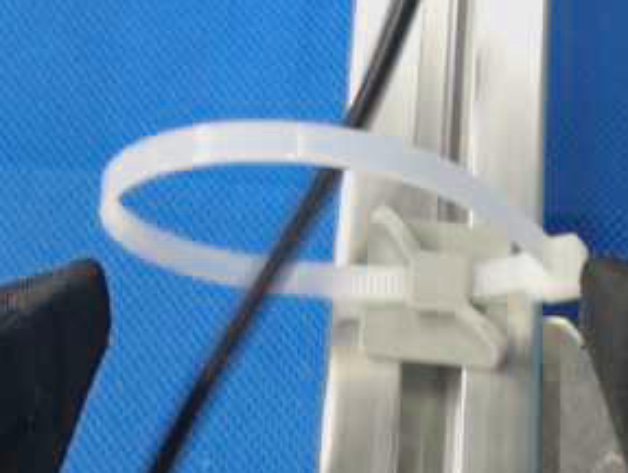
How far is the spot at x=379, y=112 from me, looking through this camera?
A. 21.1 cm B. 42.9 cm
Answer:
A
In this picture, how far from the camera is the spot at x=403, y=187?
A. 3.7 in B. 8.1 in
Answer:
B
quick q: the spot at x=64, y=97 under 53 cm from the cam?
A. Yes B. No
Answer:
A
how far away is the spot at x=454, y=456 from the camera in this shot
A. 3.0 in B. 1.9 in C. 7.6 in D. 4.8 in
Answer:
C
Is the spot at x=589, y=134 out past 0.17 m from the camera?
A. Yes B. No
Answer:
A
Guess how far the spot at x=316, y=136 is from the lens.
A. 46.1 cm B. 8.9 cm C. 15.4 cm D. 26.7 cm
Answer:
C
